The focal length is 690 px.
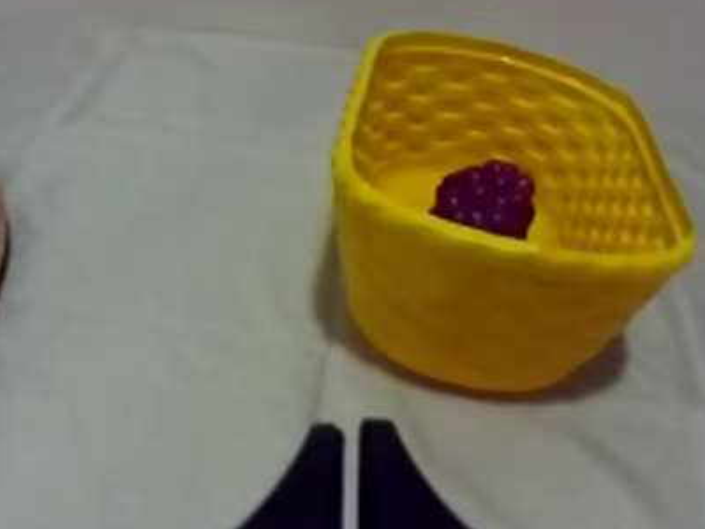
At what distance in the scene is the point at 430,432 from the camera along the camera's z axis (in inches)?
12.78

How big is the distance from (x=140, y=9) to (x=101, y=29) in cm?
4.3

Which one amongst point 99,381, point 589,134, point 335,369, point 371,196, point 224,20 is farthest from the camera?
point 224,20

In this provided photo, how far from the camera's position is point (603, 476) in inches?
12.40

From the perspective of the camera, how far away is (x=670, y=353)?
1.274 feet

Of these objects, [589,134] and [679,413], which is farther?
[589,134]

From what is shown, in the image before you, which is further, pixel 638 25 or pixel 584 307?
pixel 638 25

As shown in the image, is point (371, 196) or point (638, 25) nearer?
point (371, 196)

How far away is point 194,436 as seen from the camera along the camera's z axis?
306 millimetres

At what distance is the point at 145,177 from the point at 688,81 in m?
0.527

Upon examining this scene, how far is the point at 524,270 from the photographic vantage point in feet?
0.896

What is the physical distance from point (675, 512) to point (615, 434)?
54mm

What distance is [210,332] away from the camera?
0.354 metres

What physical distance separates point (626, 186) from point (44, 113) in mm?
425

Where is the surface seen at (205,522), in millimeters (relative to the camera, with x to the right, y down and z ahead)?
(-63, 110, 273)

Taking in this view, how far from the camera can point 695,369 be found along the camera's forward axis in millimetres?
380

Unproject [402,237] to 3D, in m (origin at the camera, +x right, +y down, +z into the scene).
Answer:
(0.021, -0.011, 0.282)

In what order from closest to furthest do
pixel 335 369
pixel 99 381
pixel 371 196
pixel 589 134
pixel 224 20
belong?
1. pixel 371 196
2. pixel 99 381
3. pixel 335 369
4. pixel 589 134
5. pixel 224 20

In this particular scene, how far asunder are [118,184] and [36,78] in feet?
0.610

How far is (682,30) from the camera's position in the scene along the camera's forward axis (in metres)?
0.591

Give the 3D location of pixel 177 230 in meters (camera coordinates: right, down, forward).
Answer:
(-0.107, -0.021, 0.410)

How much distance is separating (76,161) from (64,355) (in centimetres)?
17.7

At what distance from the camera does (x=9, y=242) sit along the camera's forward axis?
382mm
